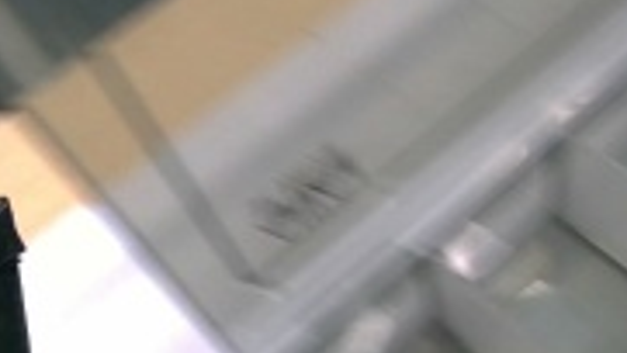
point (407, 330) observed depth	214mm
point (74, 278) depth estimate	259mm
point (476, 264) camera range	222mm
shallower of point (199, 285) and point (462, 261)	Point (199, 285)
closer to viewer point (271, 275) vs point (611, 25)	Point (271, 275)
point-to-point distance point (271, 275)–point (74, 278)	113mm
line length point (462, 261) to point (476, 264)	4mm
